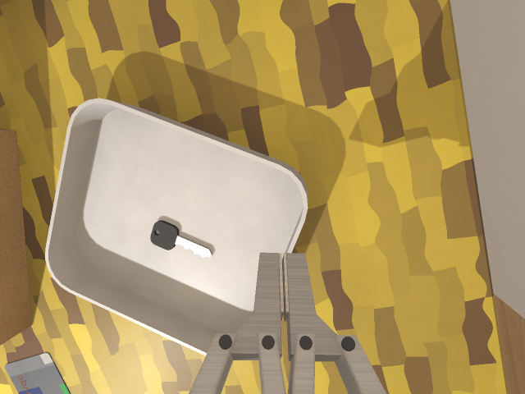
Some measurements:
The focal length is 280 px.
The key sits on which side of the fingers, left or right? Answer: left
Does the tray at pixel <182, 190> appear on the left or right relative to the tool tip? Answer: left
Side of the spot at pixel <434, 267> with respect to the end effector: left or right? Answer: right
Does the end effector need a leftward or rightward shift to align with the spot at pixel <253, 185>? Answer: left
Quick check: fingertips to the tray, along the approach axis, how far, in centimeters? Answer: roughly 6.1 centimeters
